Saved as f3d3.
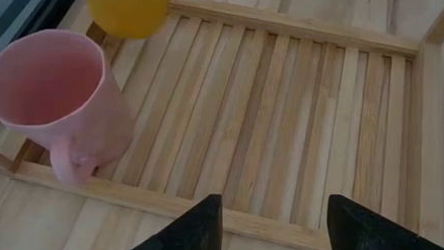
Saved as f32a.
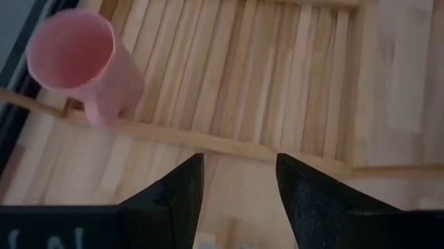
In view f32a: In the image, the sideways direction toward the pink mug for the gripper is left.
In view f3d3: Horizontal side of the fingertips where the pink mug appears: left
